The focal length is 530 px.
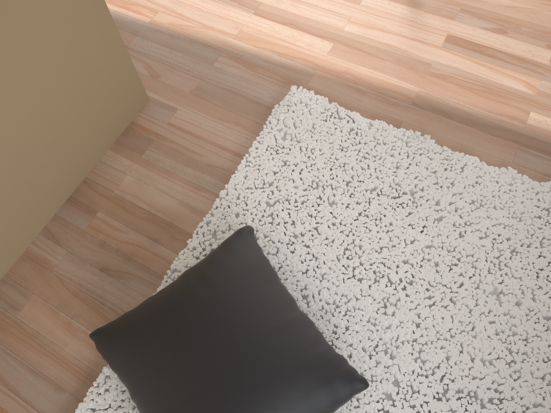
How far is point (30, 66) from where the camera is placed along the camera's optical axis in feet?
4.99

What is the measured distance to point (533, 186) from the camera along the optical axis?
182cm

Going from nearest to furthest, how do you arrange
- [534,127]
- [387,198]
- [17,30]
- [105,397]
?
[17,30] → [105,397] → [387,198] → [534,127]

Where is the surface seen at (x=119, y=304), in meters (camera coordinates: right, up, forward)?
(-0.51, -0.32, 1.78)

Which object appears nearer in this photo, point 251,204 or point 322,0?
point 251,204

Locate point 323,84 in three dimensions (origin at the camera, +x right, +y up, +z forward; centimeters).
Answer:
(20, 50, 211)

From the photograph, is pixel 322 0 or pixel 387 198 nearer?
pixel 387 198

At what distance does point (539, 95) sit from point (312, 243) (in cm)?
109

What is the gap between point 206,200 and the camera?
192 cm

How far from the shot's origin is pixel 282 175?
6.25 ft

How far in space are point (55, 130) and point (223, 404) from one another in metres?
1.02

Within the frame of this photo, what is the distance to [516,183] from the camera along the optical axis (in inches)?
72.2

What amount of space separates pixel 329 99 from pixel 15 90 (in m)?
1.14

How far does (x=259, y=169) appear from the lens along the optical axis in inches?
76.1

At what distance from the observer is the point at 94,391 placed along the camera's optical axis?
1.64 meters

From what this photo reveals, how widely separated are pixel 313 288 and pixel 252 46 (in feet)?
3.64

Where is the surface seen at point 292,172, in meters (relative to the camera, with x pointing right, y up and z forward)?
(0.06, 0.12, 1.91)

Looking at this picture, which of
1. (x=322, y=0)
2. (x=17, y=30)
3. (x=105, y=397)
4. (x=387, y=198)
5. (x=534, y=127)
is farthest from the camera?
(x=322, y=0)

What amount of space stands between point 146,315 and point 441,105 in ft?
4.33

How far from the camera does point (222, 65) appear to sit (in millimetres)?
2198

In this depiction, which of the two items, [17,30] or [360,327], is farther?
[360,327]

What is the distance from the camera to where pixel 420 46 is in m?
2.17

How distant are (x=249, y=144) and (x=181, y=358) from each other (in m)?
0.84
